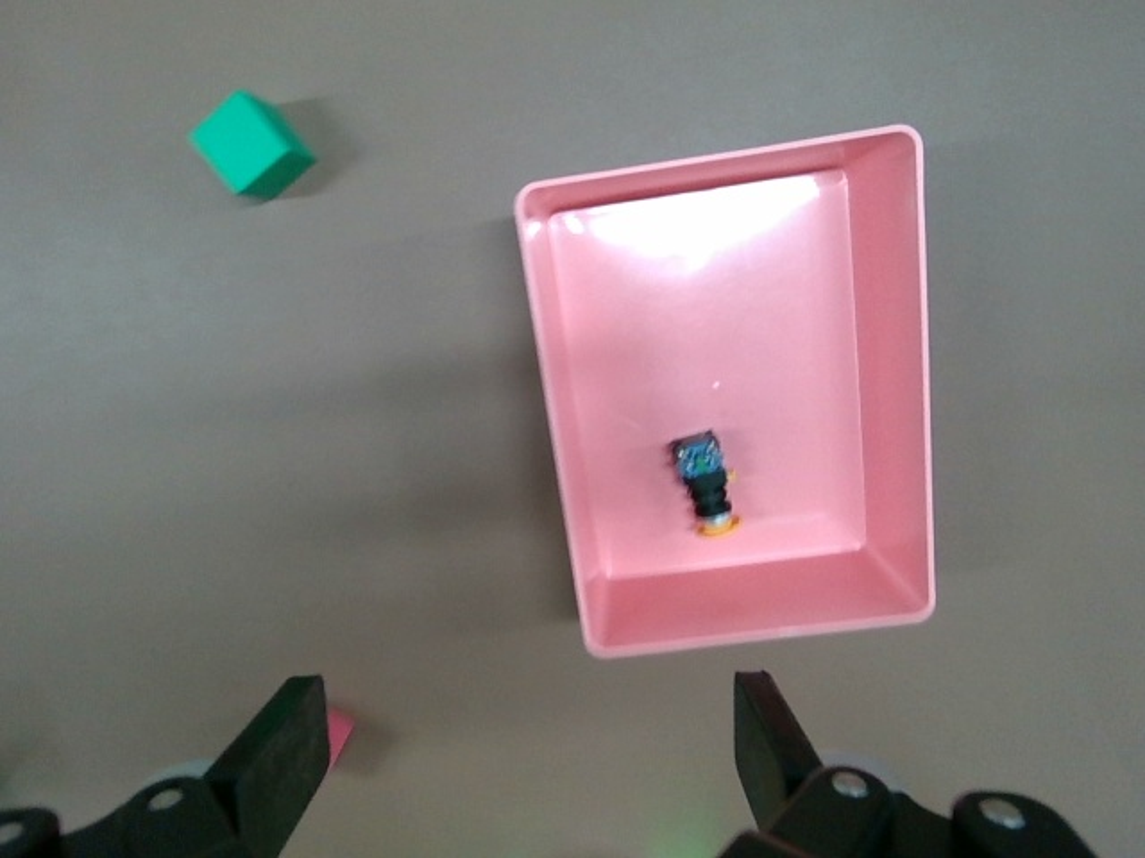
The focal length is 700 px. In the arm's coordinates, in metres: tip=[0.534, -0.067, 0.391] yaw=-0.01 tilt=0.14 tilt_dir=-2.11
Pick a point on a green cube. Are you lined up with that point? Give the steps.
Green cube: at (247, 143)
Going straight down, the gripper lands at: (591, 393)
Offset right in the picture ≈ -0.225 m
Offset up in the picture ≈ 0.179 m
Picture right, in the arm's axes = (cos(yaw), sin(yaw)) = (cos(-0.01), sin(-0.01)) = (1.000, -0.010)
Picture up, in the arm's axes = (-sin(yaw), cos(yaw)) = (0.010, 1.000)
Move = offset right × picture right + offset up × picture up = -0.225 × (1.000, -0.010) + 0.179 × (0.010, 1.000) = (-0.223, 0.181) m
Goal = tip + move = (0.534, -0.067) + (-0.223, 0.181) = (0.311, 0.114) m
Length of the move = √((-0.223)² + 0.181²) = 0.287 m
Lined up (within 0.02 m)? 0.287 ≥ 0.02, so no
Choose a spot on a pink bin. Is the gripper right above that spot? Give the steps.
Pink bin: at (737, 294)
Going straight down, the gripper lands at: (591, 393)
Offset right in the picture ≈ 0.110 m
Offset up in the picture ≈ 0.075 m
Picture right, in the arm's axes = (cos(yaw), sin(yaw)) = (cos(-0.01), sin(-0.01)) = (1.000, -0.010)
Picture up, in the arm's axes = (-sin(yaw), cos(yaw)) = (0.010, 1.000)
Move = offset right × picture right + offset up × picture up = 0.110 × (1.000, -0.010) + 0.075 × (0.010, 1.000) = (0.111, 0.074) m
Goal = tip + move = (0.534, -0.067) + (0.111, 0.074) = (0.645, 0.007) m
Length of the move = √(0.111² + 0.074²) = 0.133 m
Lined up (within 0.02 m)? 0.133 ≥ 0.02, so no
